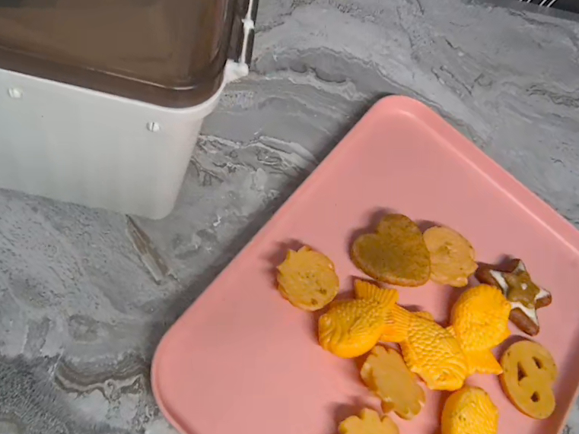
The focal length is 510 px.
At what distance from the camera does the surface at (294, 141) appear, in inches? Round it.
16 inches.
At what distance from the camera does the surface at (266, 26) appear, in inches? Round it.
18 inches.
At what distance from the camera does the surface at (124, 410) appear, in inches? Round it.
11 inches.
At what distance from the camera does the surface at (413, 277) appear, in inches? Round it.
14 inches.
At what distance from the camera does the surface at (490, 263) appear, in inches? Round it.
16 inches.
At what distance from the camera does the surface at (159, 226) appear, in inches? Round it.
13 inches.
